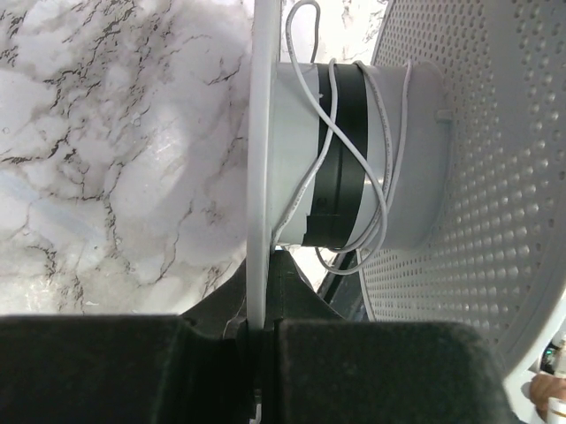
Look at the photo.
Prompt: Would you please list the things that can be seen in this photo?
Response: I can see a pale reel, a thin white cord, a black band, dark gripper fingers and a veined white surface.

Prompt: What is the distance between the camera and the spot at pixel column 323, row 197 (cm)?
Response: 12.5 centimeters

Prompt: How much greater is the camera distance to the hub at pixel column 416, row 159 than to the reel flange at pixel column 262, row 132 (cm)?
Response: 5.3 centimeters

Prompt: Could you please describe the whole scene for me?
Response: A close-up view shows a pale reel-like object with a wide core between two flanges, one of them dotted all over. A black band and loose loops of thin white cord go around the core. Dark gripper fingers are at the bottom, and a white surface with dark marble-like veins lies behind.

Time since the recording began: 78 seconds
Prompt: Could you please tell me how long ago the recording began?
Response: The recording began 78 seconds ago.

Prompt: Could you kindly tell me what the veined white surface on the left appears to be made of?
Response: Marble or a marble-look material

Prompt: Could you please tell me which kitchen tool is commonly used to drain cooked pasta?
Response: A colander

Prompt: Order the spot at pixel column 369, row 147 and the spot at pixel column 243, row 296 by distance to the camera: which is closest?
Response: The spot at pixel column 243, row 296

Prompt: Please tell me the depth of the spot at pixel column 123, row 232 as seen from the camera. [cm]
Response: 19.2 centimeters

